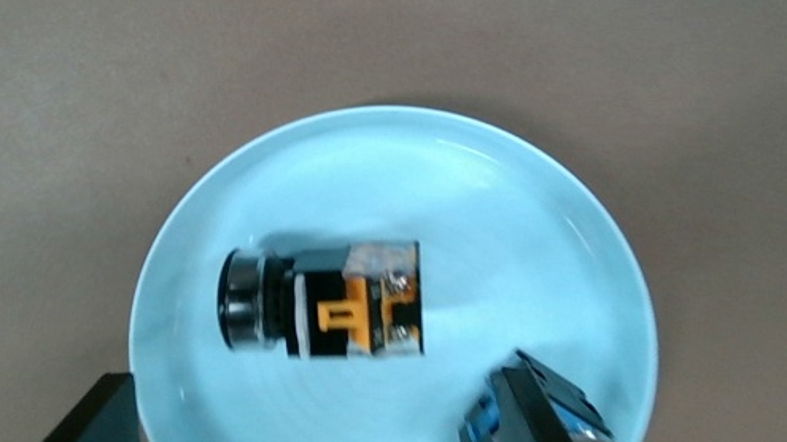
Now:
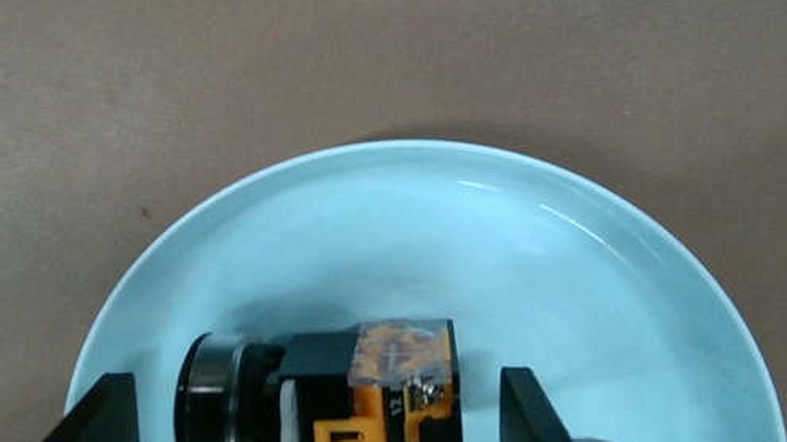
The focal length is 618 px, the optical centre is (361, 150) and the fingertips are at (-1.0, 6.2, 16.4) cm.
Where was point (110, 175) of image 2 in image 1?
[162, 132]
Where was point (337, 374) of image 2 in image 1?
[334, 271]
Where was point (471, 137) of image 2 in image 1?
[434, 105]
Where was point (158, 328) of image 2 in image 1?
[198, 251]
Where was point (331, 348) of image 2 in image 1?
[330, 255]
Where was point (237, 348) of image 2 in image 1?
[261, 258]
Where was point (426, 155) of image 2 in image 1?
[400, 118]
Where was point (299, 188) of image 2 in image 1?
[305, 142]
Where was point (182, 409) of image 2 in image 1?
[223, 299]
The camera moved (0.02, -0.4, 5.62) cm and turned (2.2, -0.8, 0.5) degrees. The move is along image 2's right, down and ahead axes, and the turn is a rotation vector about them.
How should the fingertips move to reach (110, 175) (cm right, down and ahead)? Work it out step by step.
In image 1: (162, 132)
Lens distortion: small
Without the rotation = (162, 132) rotated by (-2.2, 0.8, -0.5) degrees = (172, 157)
Shift in x = 172 - 110 = 62 px
Pixels from centre = 172 - 361 = -189 px
Depth = (focal length × move right - pixels from centre × move ahead) / shift = (618 × 0.02 - (-189) × 5.62) / 62 = (12.36 - (-1062.18)) / 62 = 1074.54 / 62 = 17.3 cm
Right of the camera = (x - centre x) × depth / focal length = (110 - 361) × 17.3 / 618 = -7.0 cm
Down from the camera = (y - centre y) × depth / focal length = (175 - 150) × 17.3 / 618 = 0.7 cm
Offset = (right, down, depth) - fingertips = (-7.0, 0.7, 17.3) - (-1.0, 6.2, 16.4) = (-6.0, -5.5, 0.9) cm
Between the fingers? no
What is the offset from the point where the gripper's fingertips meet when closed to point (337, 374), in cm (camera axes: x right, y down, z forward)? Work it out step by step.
In image 1: (334, 271)
Lens distortion: small
Without the rotation = (334, 271) rotated by (-2.2, 0.8, -0.5) degrees = (344, 296)
Shift in y = 296 - 374 = -78 px
Pixels from centre = 296 - 150 = 146 px
Depth = (focal length × move down - pixels from centre × move ahead) / shift = (618 × (-0.4) - 146 × 5.62) / (-78) = (-247.2 - 820.52) / (-78) = -1067.72 / (-78) = 13.7 cm
Right of the camera = (x - centre x) × depth / focal length = (337 - 361) × 13.7 / 618 = -0.5 cm
Down from the camera = (y - centre y) × depth / focal length = (374 - 150) × 13.7 / 618 = 5.0 cm
Offset = (right, down, depth) - fingertips = (-0.5, 5.0, 13.7) - (-1.0, 6.2, 16.4) = (0.5, -1.2, -2.7) cm
Between the fingers? maybe
